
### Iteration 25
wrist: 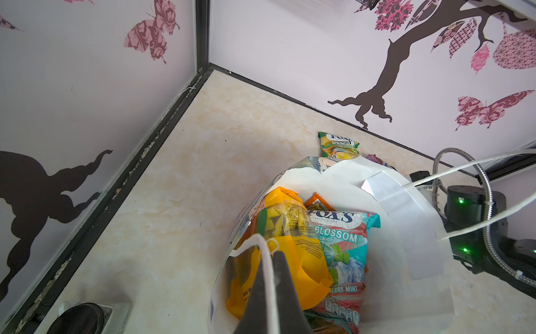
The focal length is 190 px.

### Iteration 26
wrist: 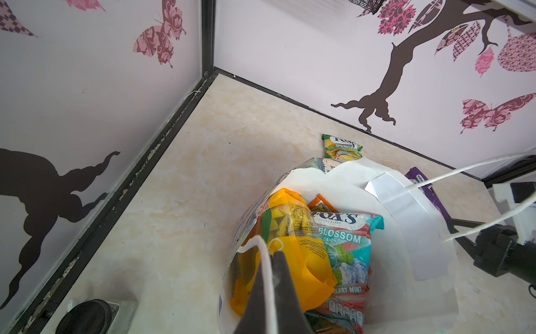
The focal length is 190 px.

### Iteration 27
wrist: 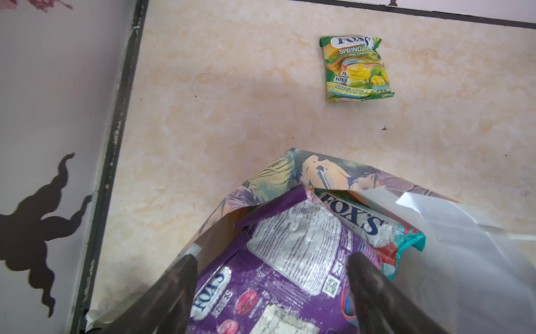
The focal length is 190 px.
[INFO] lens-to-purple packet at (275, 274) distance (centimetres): 12.8
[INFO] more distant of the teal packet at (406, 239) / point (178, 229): point (178, 229)
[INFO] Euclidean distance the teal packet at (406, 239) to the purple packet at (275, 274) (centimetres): 12.3
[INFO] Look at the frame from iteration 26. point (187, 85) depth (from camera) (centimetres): 59.1
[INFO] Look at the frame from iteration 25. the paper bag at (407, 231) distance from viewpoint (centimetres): 23.3
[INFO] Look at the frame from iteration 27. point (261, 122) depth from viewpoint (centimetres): 38.6
